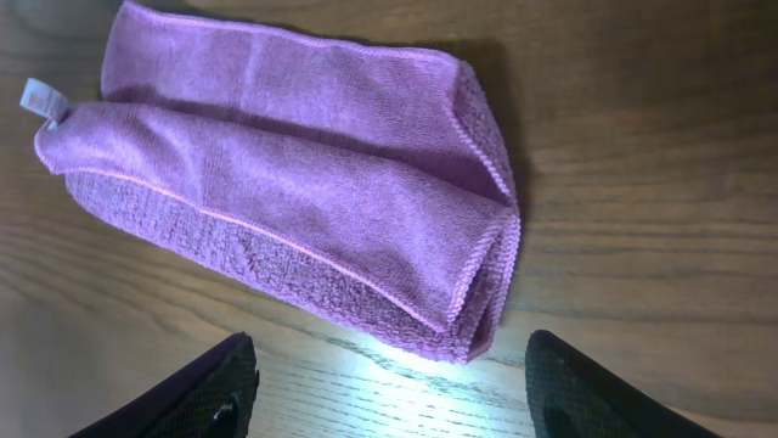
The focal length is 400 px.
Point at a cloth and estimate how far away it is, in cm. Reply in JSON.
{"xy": [287, 152], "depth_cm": 20.0}
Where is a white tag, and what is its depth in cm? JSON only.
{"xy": [44, 101], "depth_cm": 24.6}
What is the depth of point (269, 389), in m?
0.245
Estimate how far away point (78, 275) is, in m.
0.315
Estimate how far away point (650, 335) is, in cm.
15.8
